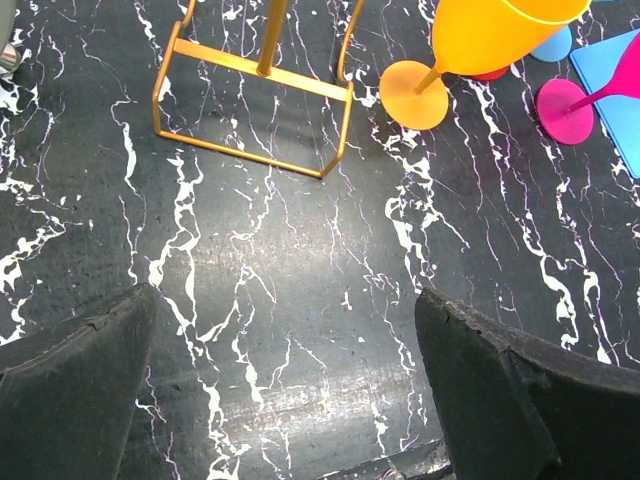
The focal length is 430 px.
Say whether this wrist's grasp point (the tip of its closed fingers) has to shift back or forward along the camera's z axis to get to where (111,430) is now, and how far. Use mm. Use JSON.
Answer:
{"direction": "back", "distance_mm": 40}

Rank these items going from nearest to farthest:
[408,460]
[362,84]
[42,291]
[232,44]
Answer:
[42,291]
[408,460]
[232,44]
[362,84]

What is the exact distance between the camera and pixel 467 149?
17.45 inches

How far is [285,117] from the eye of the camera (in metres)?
0.395

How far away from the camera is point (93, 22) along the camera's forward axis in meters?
0.361

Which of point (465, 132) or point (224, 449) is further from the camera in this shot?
point (465, 132)

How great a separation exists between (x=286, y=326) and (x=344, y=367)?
60mm

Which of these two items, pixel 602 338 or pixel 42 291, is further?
pixel 602 338

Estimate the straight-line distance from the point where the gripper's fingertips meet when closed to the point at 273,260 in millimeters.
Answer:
217

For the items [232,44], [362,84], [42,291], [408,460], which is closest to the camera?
[42,291]

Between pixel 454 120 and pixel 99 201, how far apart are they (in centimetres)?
34.3

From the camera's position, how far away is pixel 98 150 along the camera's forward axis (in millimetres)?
341

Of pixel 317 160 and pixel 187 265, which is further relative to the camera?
pixel 317 160

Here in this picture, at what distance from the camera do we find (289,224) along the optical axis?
0.375 m

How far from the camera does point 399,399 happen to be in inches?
14.61

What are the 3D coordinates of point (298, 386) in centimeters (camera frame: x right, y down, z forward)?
(-1.8, 11.9, 34.9)

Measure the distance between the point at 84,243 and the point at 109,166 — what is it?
0.066 metres

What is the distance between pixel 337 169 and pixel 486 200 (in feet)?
0.509

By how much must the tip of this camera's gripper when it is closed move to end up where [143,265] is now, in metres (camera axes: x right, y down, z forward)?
(-0.128, 0.001, 0.185)

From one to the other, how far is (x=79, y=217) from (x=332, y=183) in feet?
0.701

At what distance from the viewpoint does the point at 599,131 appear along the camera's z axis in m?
0.499

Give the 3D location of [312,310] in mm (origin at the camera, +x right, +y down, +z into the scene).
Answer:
(-7, 59, 365)

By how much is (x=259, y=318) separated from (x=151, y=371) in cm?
9.2

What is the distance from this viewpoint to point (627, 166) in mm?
497

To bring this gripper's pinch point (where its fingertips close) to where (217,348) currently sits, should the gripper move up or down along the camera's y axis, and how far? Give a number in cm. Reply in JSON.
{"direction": "down", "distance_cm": 6.7}

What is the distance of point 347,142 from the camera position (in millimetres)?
407

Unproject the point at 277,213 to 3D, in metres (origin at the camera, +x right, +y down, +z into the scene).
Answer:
(-0.037, -0.023, 0.374)
